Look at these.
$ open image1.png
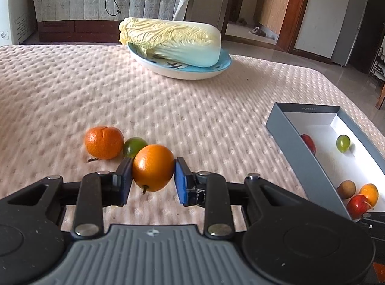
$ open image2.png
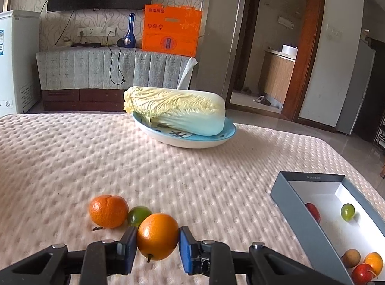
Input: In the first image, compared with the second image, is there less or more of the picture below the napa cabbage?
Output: more
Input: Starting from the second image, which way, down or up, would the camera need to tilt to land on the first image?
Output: down
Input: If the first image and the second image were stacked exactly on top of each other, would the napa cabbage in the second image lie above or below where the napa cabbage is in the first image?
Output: below
